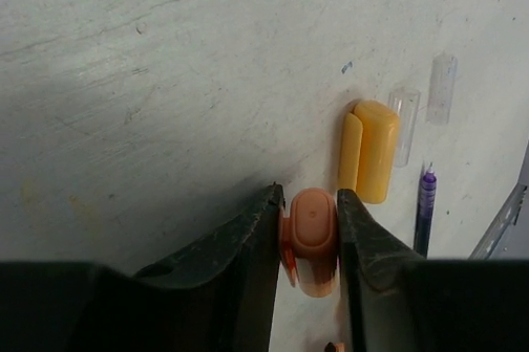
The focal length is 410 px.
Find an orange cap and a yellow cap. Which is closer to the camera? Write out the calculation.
Orange cap: pixel (309, 235), depth ≈ 12.8 cm
Yellow cap: pixel (372, 125), depth ≈ 16.5 cm
Compare the depths: 12.8 < 16.5
Closer to the camera: orange cap
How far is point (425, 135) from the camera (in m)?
0.255
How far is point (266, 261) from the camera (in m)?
0.115
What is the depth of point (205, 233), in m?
0.131
